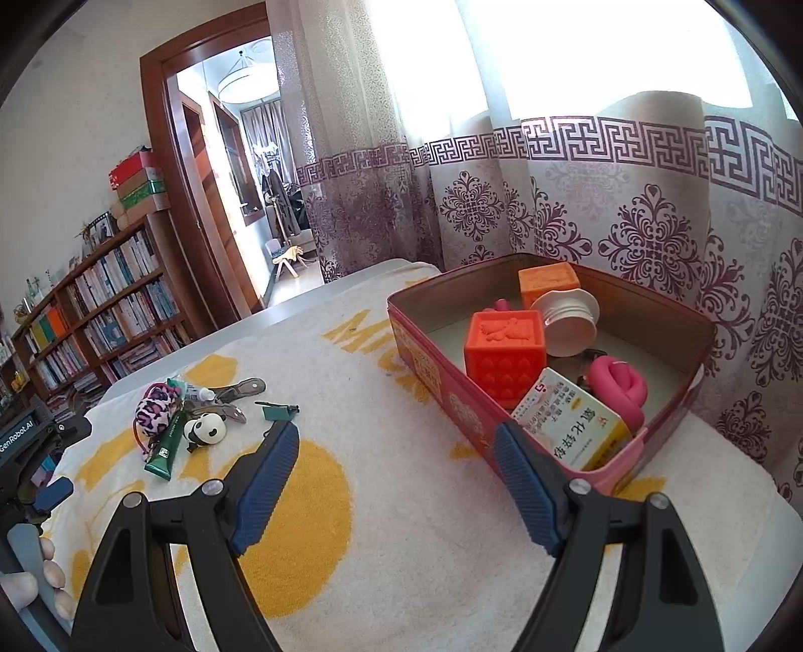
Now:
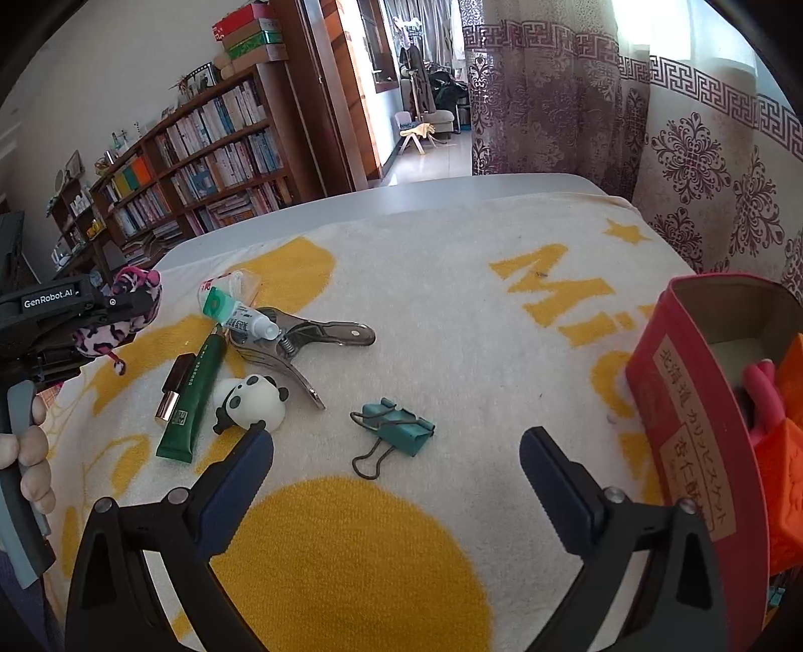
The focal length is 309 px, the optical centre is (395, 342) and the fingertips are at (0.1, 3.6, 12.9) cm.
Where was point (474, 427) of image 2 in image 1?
[317, 401]
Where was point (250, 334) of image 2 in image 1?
[199, 400]
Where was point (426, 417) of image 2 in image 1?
[294, 404]
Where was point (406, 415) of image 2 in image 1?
[285, 406]
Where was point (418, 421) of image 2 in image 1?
[290, 406]
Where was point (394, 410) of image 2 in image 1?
[278, 406]
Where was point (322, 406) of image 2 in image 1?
[244, 420]
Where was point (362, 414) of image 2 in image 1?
[264, 416]
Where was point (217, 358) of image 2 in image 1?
[182, 418]
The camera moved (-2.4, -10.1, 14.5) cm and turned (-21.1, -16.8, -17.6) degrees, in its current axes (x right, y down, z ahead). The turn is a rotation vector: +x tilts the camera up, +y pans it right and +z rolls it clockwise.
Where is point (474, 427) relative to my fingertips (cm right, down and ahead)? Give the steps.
In image 1: (317, 401)
Lens distortion: small
Corrected for the turn = (317, 401) rotated by (21.1, 16.8, 17.6) degrees = (412, 275)
Disparity in y = 275 - 427 = -152 px
Pixels from centre = 275 - 342 = -67 px
Depth = (focal length * move down - pixels from centre * move ahead) / disparity = (309 * (-10.1) - (-67) * 14.5) / (-152) = (-3120.9 - (-971.5)) / (-152) = -2149.4 / (-152) = 14.1 cm
Right of the camera ≈ 3.8 cm
Down from the camera ≈ 4.1 cm
Offset = (right, down, depth) - fingertips = (3.8, 4.1, 14.1) - (0.1, 3.6, 12.9) = (3.7, 0.5, 1.2) cm
Would the fingertips close on that exact spot? maybe
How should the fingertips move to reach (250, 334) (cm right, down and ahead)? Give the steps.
In image 1: (199, 400)
Lens distortion: large, but it mostly cancels out here
Corrected for the turn = (199, 400) rotated by (21.1, 16.8, 17.6) degrees = (314, 242)
Disparity in y = 242 - 334 = -92 px
Pixels from centre = 242 - 342 = -100 px
Depth = (focal length * move down - pixels from centre * move ahead) / disparity = (309 * (-10.1) - (-100) * 14.5) / (-92) = (-3120.9 - (-1450)) / (-92) = -1670.9 / (-92) = 18.2 cm
Right of the camera ≈ -9.2 cm
Down from the camera ≈ -0.5 cm
Offset = (right, down, depth) - fingertips = (-9.2, -0.5, 18.2) - (0.1, 3.6, 12.9) = (-9.3, -4.1, 5.3) cm
Would the fingertips close on that exact spot? no
